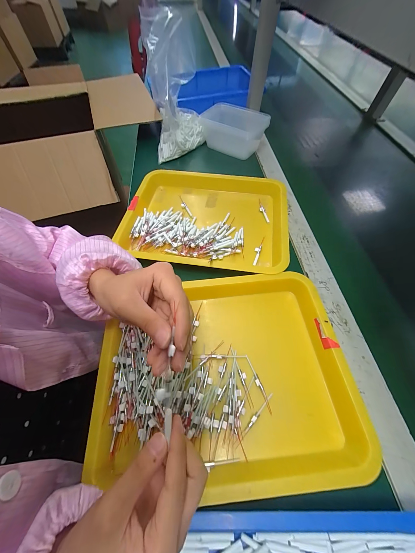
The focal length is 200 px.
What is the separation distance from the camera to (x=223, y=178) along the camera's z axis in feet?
1.587

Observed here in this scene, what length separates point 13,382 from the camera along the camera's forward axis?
197 mm

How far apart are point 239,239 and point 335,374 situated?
268 mm

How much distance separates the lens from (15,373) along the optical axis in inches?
7.70

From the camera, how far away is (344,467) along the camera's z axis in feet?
0.723

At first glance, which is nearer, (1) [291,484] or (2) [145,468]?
(2) [145,468]

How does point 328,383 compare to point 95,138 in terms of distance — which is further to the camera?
point 95,138

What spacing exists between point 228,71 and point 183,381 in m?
1.015

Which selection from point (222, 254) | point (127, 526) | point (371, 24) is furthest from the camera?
point (371, 24)

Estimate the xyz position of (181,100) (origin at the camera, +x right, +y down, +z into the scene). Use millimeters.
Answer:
(-84, -567, 650)

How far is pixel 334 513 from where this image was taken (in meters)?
0.203

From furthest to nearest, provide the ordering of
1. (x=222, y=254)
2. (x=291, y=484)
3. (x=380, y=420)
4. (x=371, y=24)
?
1. (x=371, y=24)
2. (x=222, y=254)
3. (x=380, y=420)
4. (x=291, y=484)

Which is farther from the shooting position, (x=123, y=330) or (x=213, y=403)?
(x=123, y=330)

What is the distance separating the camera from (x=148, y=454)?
0.155 metres

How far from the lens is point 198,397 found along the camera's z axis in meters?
0.272

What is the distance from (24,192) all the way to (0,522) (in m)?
0.624

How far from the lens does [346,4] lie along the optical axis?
40.1 cm

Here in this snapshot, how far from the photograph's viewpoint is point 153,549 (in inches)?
5.19

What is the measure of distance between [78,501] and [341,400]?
0.302 m

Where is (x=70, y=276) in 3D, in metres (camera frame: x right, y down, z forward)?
(-0.152, 0.000, 0.224)

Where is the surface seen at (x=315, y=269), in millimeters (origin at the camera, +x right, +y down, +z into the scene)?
(206, -12, 385)

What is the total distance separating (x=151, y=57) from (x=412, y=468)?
887 mm

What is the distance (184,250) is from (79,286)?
203mm
